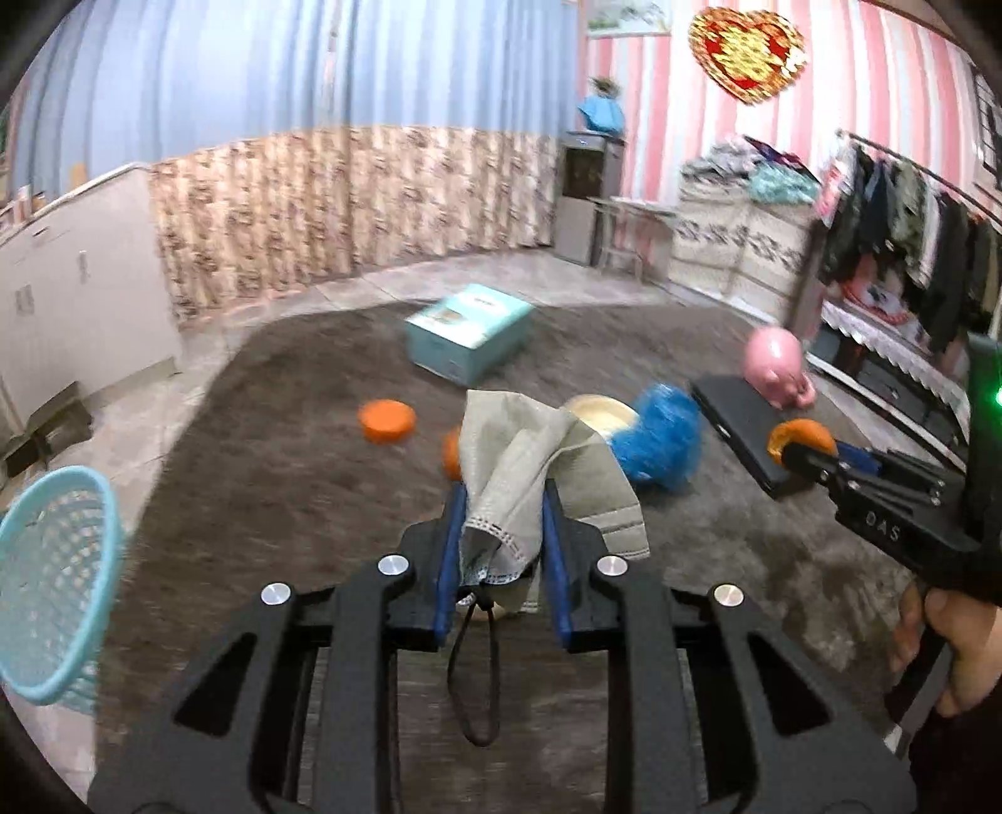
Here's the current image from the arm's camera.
Which would take more wrapping paper to cover completely, the teal box located at 478,326 or the round orange plastic lid located at 384,419? The teal box.
When resizing the outline of the round orange plastic lid located at 384,419 to match the teal box located at 478,326, would a scale factor below 1 be an error? Yes.
